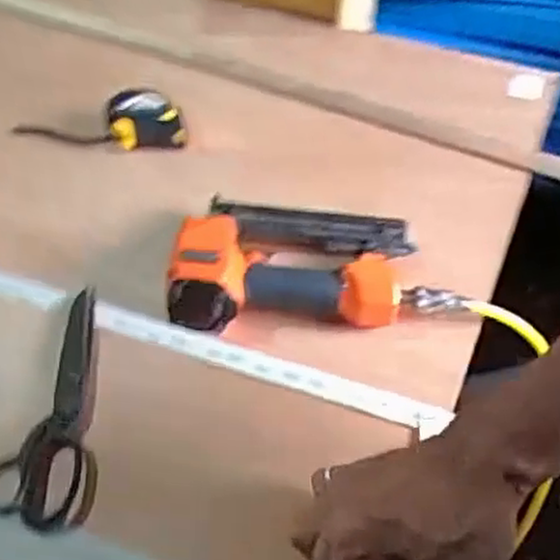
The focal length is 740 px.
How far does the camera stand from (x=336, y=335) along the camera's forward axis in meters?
0.635

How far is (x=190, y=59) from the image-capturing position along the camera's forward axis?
96.5 centimetres

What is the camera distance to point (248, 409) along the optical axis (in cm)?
50.4

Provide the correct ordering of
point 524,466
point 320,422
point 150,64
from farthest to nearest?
point 150,64, point 320,422, point 524,466

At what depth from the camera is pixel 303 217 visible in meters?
0.707

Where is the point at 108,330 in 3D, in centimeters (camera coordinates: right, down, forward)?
(-12.3, 3.7, 53.2)

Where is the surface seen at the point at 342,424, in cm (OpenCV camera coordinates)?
(4.1, 9.6, 49.1)

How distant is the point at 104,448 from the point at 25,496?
0.061 meters

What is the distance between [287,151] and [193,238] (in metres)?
0.245

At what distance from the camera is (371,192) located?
0.825 m

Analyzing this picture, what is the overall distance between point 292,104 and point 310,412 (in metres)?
0.491

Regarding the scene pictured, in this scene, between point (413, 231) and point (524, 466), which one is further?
point (413, 231)

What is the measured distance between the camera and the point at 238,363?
52.5 centimetres

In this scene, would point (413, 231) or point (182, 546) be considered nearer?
point (182, 546)

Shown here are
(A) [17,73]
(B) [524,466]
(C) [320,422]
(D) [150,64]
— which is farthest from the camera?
(A) [17,73]

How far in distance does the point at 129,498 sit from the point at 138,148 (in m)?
0.452

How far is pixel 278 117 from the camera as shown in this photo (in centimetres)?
87.5

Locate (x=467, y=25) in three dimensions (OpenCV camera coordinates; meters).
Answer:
(0.322, -0.436, 1.304)

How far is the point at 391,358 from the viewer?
2.055 feet

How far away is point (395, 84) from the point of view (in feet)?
3.097

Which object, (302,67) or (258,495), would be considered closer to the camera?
(258,495)

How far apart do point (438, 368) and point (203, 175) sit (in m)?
0.338

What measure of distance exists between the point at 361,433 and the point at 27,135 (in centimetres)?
52.8
